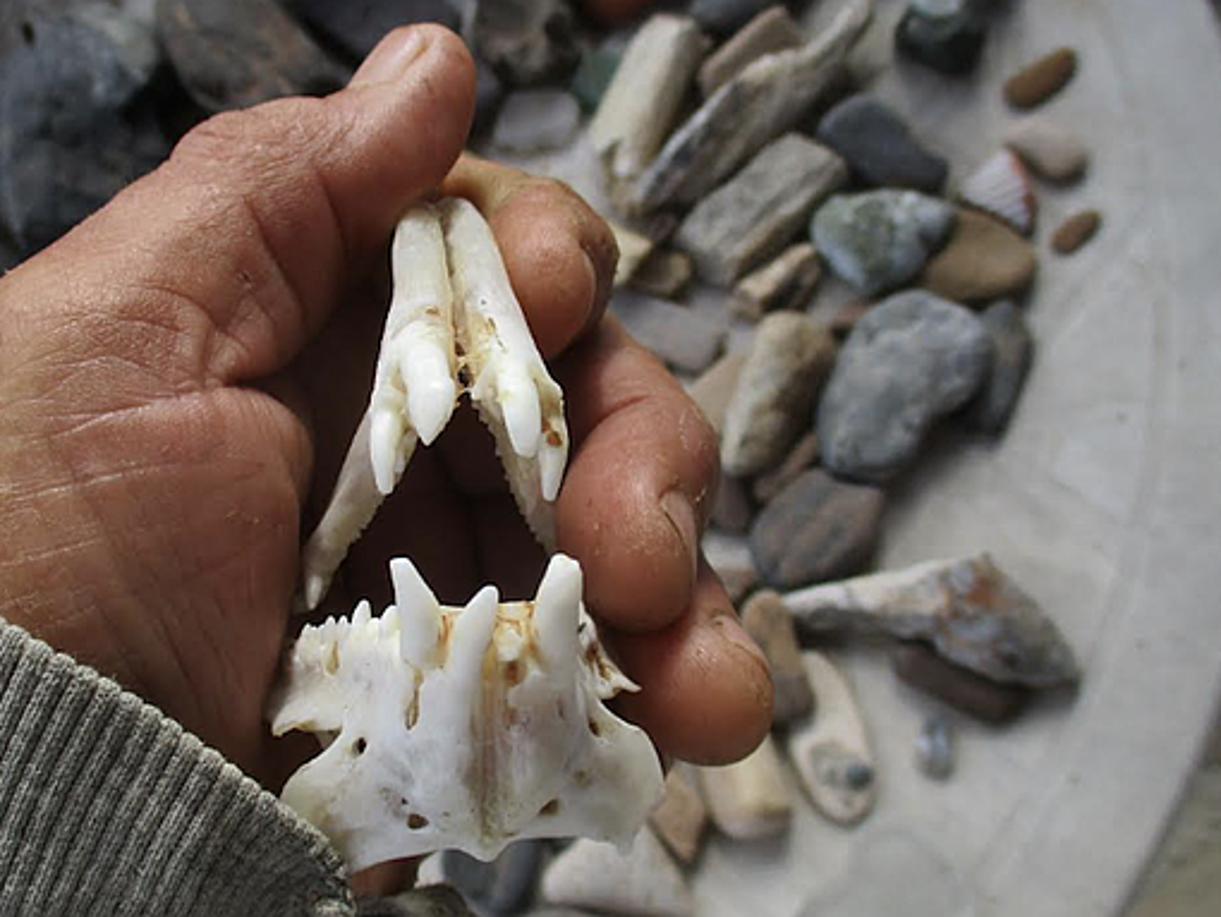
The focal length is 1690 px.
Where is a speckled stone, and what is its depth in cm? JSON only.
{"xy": [898, 384], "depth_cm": 26.8}
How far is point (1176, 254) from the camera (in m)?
0.268
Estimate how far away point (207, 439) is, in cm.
17.2
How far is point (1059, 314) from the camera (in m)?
0.275
